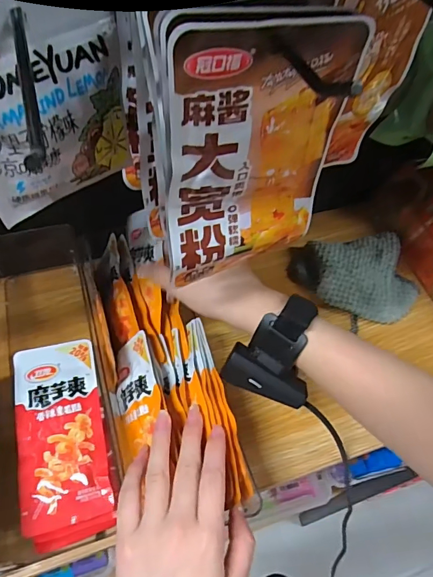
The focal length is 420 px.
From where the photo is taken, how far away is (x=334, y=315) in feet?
1.558

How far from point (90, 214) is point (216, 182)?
0.272 meters

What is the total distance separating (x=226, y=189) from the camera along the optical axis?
21.9cm

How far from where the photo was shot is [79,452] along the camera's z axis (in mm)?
344

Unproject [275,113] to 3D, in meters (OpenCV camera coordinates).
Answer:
(0.026, -0.078, 0.188)

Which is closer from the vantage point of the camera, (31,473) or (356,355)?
(356,355)

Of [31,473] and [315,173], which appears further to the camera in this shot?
[31,473]

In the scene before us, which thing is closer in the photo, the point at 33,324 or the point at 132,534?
the point at 132,534

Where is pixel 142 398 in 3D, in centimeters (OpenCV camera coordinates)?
(-6.1, 9.1, 34.9)

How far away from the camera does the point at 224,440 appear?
31.6 centimetres

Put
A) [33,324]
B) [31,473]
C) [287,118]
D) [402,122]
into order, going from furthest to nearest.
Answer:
[33,324] > [402,122] > [31,473] > [287,118]

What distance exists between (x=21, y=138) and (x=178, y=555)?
25.4 cm

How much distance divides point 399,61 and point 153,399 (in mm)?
302

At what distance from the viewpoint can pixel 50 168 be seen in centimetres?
22.3

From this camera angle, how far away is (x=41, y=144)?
209 millimetres

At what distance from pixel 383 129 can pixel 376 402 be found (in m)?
0.245

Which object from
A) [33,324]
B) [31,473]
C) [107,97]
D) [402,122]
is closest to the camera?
[107,97]

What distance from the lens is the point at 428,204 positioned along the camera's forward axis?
0.498 metres

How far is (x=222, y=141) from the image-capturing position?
0.190 m

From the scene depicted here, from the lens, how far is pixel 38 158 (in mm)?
214

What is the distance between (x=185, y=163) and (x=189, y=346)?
21.0cm

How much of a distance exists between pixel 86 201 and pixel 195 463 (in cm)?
28.3

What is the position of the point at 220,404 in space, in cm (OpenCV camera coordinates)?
(0.3, 9.4, 34.1)
